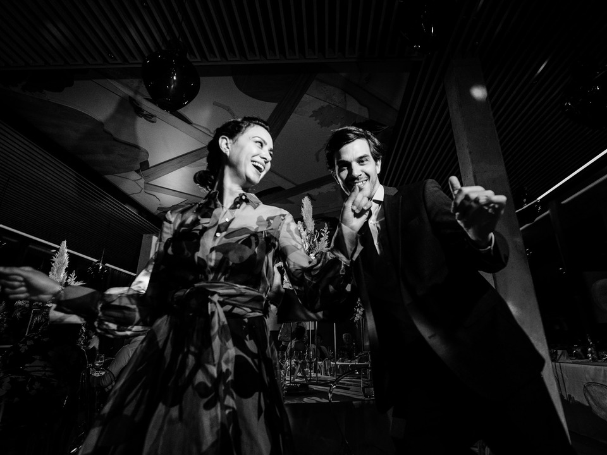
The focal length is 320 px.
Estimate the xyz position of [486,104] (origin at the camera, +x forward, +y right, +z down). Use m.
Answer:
(3.53, 2.05, -1.37)

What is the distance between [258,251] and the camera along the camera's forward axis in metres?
1.03

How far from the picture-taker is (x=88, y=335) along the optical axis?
6673mm

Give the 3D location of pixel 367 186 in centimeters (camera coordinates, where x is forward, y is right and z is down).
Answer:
(118, 24, -15)

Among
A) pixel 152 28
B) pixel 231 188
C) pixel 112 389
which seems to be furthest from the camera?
pixel 152 28

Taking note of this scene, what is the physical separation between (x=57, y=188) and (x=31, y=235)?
13.5ft

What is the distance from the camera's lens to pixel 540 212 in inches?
251

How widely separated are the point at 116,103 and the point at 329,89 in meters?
3.64

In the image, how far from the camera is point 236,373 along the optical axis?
855mm

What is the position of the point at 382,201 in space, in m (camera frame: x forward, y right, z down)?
(1.28, 0.32, -0.11)

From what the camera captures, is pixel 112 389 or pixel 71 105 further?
pixel 71 105

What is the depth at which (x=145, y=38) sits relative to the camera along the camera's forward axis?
3641 mm

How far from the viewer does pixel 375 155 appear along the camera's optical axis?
58.0 inches

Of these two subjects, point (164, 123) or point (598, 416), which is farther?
point (164, 123)

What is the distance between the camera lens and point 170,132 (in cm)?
615

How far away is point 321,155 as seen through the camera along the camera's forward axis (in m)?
6.94

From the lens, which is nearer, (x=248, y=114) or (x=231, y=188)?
(x=231, y=188)

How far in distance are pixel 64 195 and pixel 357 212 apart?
913 centimetres

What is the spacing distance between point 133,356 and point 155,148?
6.64 meters

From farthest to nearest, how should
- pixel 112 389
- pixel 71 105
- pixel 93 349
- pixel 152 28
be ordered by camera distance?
pixel 93 349, pixel 71 105, pixel 152 28, pixel 112 389

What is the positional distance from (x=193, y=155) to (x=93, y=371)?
14.1 ft

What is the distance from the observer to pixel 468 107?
354cm

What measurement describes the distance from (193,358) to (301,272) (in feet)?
1.22
